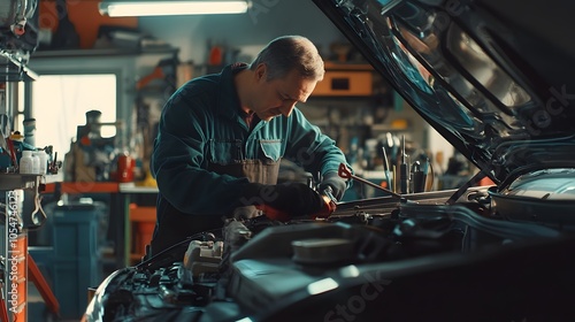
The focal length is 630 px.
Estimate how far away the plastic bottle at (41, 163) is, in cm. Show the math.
Edge pixels: (40, 150), (40, 174)
Actual size across the view ≈ 11.0 cm
Size in pixels = 174 - 150 = 24 px
Depth = focal length * actual size / size in pixels = 630 * 11.0 / 24 = 288.8 cm
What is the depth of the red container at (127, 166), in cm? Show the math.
Edge pixels: (124, 154), (123, 182)
Actual size across the view ≈ 22.3 cm
Size in pixels = sqrt((124 - 123)^2 + (182 - 154)^2) = 28 px
Depth = focal length * actual size / size in pixels = 630 * 22.3 / 28 = 501.8 cm
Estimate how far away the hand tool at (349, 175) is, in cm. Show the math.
Edge pixels: (339, 165), (403, 200)
Actual size across the view ≈ 19.7 cm
Size in pixels = sqrt((403 - 339)^2 + (200 - 165)^2) = 73 px
Depth = focal length * actual size / size in pixels = 630 * 19.7 / 73 = 170.0 cm
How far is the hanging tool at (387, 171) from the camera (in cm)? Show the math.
Edge pixels: (383, 146), (391, 190)
Actual size across the view ≈ 14.9 cm
Size in pixels = sqrt((391 - 383)^2 + (190 - 146)^2) = 45 px
Depth = focal length * actual size / size in pixels = 630 * 14.9 / 45 = 208.6 cm
